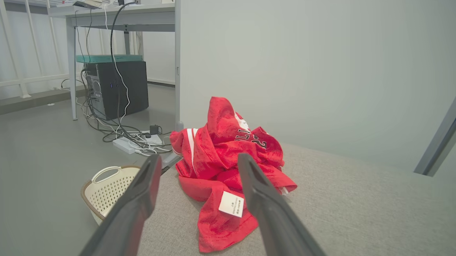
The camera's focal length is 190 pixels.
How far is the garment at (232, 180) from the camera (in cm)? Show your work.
True size ≈ 18.6 cm
Edges: (207, 118), (253, 230)
Size in the image = √((253 - 207)² + (230 - 118)²) = 121 px
Depth = focal length × true size / size in the image = 190 × 18.6 / 121 = 29.2 cm
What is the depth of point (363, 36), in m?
0.58
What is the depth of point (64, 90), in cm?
229.0
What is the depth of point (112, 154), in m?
1.19
